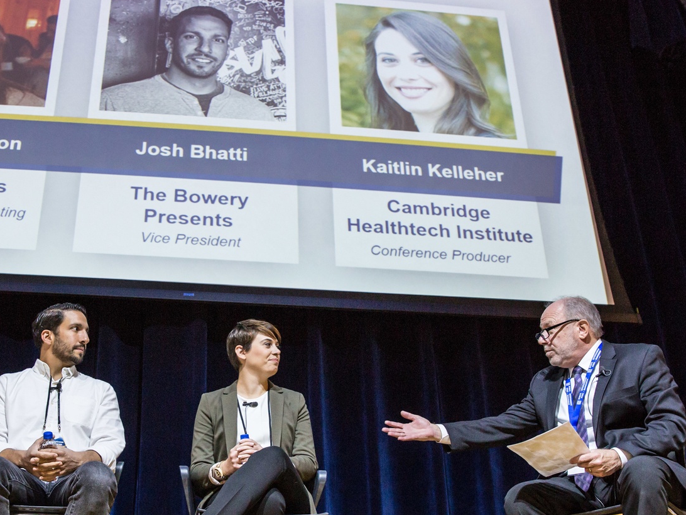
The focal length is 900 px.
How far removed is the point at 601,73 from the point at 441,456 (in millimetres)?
2240

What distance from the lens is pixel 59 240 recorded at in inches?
131

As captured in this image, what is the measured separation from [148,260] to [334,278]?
71 centimetres

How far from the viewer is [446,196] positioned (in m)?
3.71

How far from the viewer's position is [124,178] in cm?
349

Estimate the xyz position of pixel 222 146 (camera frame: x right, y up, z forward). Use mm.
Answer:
(-492, 449, 3640)

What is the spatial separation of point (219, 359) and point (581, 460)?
177 cm

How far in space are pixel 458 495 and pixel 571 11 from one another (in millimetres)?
2682

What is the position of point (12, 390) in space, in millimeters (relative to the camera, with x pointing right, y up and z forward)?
(-1069, -431, 2867)

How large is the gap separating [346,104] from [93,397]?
168 cm

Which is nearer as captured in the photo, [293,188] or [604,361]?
[604,361]

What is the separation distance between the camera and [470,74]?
409 centimetres

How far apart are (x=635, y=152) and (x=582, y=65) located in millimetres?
536

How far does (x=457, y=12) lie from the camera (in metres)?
4.27

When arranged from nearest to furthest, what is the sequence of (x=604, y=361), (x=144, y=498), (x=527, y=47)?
(x=604, y=361)
(x=144, y=498)
(x=527, y=47)

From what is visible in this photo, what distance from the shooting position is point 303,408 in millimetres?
3059

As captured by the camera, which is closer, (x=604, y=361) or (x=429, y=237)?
(x=604, y=361)

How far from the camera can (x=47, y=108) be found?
11.8 feet

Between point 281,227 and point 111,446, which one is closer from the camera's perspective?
point 111,446

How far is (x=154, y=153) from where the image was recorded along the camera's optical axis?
3.57 metres

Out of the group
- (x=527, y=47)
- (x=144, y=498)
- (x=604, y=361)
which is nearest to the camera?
(x=604, y=361)

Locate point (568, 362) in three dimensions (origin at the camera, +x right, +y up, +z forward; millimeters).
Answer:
(698, -326, 2849)

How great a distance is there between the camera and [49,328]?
2.96 metres
